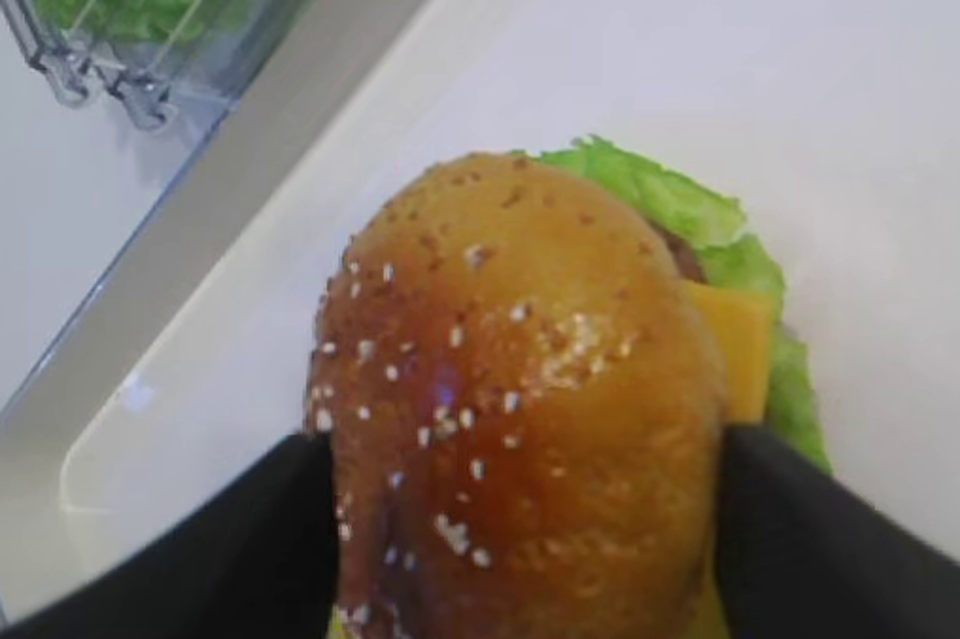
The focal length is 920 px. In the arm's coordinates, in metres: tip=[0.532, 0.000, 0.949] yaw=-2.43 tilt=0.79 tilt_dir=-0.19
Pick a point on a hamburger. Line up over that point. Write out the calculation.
Hamburger: at (518, 454)
Going straight down, the gripper lands at: (521, 530)
Error right in the image ≈ 0.008 m
Error up in the image ≈ 0.009 m
Image right, in the arm's axes = (cos(yaw), sin(yaw)) = (cos(-2.43), sin(-2.43)) = (-0.757, -0.653)
Image up, in the arm's axes = (-sin(yaw), cos(yaw)) = (0.653, -0.757)
Move = error right * image right + error up * image up = 0.008 * (-0.757, -0.653) + 0.009 * (0.653, -0.757) = (0.000, -0.012) m
Goal = tip + move = (0.532, 0.000) + (0.000, -0.012) = (0.532, -0.012) m
Distance to move = sqrt(0.000^2 + (-0.012)^2) = 0.012 m
Lined up already (within 0.02 m)? 0.012 < 0.02, so yes
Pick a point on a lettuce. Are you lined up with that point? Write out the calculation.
Lettuce: at (713, 229)
Going straight down, the gripper lands at: (521, 530)
Error right in the image ≈ 0.010 m
Error up in the image ≈ 0.055 m
Image right, in the arm's axes = (cos(yaw), sin(yaw)) = (cos(-2.43), sin(-2.43)) = (-0.757, -0.653)
Image up, in the arm's axes = (-sin(yaw), cos(yaw)) = (0.653, -0.757)
Move = error right * image right + error up * image up = 0.010 * (-0.757, -0.653) + 0.055 * (0.653, -0.757) = (0.028, -0.048) m
Goal = tip + move = (0.532, 0.000) + (0.028, -0.048) = (0.560, -0.048) m
Distance to move = sqrt(0.028^2 + (-0.048)^2) = 0.056 m
Lined up (within 0.02 m)? 0.056 >= 0.02, so no
